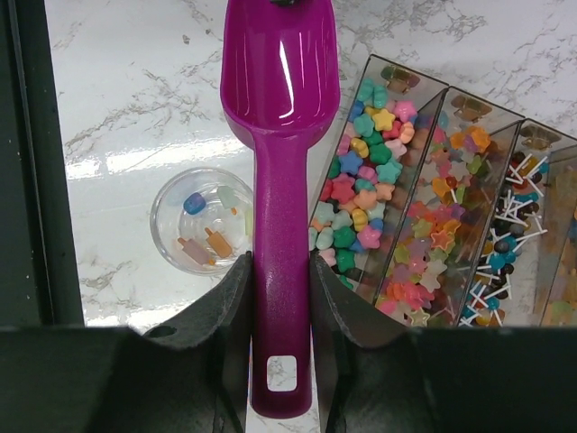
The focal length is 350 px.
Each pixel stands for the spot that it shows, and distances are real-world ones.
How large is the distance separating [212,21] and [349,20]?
15.2 cm

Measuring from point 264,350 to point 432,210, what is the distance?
0.969ft

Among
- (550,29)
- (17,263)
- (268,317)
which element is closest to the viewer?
(268,317)

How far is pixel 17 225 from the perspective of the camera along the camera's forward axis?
0.346 metres

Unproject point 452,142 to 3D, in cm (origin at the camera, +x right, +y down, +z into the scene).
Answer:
(17.6, -8.0, 37.3)

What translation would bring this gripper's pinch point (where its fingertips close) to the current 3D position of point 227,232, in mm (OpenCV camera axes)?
(-58, -6, 210)

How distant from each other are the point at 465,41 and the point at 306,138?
0.360m

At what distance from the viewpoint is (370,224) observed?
0.357 meters

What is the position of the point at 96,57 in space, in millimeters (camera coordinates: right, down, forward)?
(-200, -168, 367)

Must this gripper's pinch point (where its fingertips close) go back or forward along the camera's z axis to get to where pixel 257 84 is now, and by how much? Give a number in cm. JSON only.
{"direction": "forward", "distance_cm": 2.7}

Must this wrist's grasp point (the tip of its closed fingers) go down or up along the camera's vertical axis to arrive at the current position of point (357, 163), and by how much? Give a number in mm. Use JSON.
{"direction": "up", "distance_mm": 74}

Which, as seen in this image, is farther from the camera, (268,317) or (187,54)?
(187,54)

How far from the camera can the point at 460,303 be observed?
33.2 centimetres

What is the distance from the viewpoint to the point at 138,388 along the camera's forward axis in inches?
1.50

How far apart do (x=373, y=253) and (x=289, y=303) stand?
24.0 cm

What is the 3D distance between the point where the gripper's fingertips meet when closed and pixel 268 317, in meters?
0.026

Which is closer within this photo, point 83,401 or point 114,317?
point 83,401

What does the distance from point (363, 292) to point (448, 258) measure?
101 mm

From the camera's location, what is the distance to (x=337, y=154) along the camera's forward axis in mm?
357

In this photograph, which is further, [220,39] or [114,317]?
[220,39]

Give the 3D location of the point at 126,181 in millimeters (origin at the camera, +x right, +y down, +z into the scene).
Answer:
(-164, -37, 360)

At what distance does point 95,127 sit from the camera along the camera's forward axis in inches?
14.23

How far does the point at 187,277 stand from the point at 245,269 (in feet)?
0.831

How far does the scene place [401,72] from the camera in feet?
1.108

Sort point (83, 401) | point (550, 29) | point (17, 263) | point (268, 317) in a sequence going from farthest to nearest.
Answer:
point (550, 29) > point (17, 263) > point (268, 317) > point (83, 401)

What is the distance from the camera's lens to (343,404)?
0.215 ft

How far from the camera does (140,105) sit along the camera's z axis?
36.7cm
